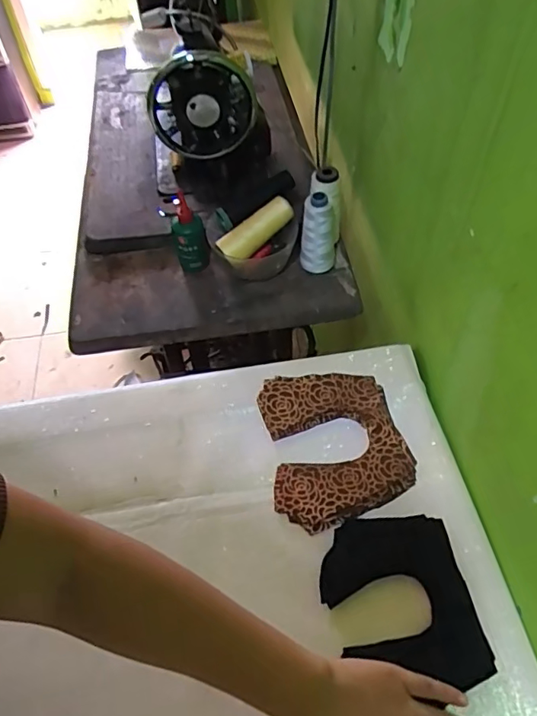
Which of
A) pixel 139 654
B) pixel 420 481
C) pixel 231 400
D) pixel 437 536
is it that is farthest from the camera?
pixel 231 400

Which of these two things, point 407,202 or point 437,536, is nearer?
point 437,536

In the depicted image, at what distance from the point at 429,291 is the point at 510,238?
0.196m

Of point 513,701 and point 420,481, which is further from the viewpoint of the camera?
point 420,481

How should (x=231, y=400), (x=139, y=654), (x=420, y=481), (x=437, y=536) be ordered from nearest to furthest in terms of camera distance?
1. (x=139, y=654)
2. (x=437, y=536)
3. (x=420, y=481)
4. (x=231, y=400)

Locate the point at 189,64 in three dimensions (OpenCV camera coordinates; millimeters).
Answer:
(-97, -360, 651)

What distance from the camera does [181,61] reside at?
645 millimetres

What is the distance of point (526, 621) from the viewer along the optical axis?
46.5 cm

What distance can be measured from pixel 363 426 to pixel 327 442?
46mm

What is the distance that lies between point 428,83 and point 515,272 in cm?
24.6

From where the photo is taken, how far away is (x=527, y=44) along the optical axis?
356mm

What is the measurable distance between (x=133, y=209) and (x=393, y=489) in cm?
56.8

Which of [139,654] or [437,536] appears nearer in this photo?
[139,654]

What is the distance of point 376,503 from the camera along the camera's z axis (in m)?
0.533

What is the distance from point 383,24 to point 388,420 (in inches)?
17.40

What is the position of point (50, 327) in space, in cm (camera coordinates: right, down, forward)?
(-67.0, -9.2, 164.2)

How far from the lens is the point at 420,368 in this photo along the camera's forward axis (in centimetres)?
63.9

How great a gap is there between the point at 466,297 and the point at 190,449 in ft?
1.059

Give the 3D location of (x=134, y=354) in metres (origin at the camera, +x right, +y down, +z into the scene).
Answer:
(-0.383, -0.010, 1.525)

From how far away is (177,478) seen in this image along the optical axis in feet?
1.841

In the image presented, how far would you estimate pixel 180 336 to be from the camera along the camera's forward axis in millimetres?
703

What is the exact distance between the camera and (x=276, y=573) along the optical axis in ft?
1.654

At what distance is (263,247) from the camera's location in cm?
73.9
